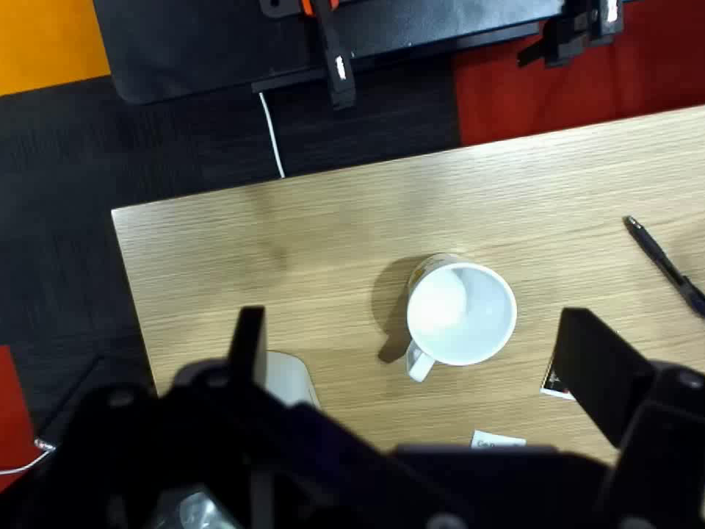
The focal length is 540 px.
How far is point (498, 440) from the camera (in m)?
0.60
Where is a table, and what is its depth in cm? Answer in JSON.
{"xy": [311, 213], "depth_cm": 55.3}
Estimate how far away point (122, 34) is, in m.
0.54
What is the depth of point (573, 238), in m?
0.55
